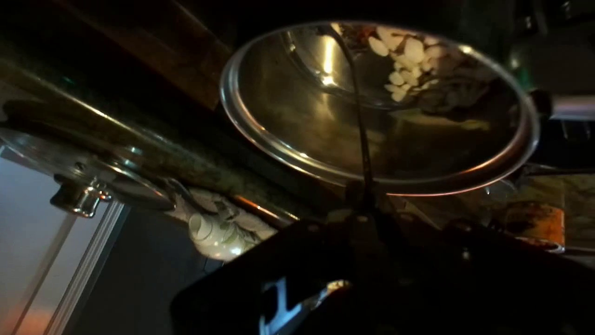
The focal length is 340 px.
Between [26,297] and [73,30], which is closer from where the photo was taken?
[73,30]

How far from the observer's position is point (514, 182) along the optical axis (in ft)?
1.375

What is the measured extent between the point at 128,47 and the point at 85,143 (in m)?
0.102

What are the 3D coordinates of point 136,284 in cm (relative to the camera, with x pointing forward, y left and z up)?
(200.7, 95.9, -68.3)

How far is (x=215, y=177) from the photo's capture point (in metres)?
0.333

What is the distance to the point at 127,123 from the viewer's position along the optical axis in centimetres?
27.4

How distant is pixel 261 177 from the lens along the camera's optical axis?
14.73 inches

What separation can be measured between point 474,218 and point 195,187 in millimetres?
607

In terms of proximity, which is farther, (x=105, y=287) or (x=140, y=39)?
(x=105, y=287)

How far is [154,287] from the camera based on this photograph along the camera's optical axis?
7.002 feet

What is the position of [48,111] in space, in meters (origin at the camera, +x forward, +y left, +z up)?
(0.271, 0.200, 0.045)

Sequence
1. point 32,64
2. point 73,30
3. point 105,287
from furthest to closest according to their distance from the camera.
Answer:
point 105,287
point 73,30
point 32,64

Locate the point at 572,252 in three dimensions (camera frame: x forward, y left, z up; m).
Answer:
(0.670, -0.534, -0.164)

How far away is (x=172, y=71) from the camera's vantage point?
363mm

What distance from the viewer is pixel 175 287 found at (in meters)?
2.306

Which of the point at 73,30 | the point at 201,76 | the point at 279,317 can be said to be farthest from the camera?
the point at 201,76

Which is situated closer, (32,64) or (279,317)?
(279,317)

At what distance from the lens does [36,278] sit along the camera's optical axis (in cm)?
157.8

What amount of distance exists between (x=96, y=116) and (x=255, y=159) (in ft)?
0.540

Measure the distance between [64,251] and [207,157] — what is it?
175.0cm

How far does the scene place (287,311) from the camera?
111mm

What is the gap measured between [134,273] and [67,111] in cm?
198.9

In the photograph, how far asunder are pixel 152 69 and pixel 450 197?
553 mm
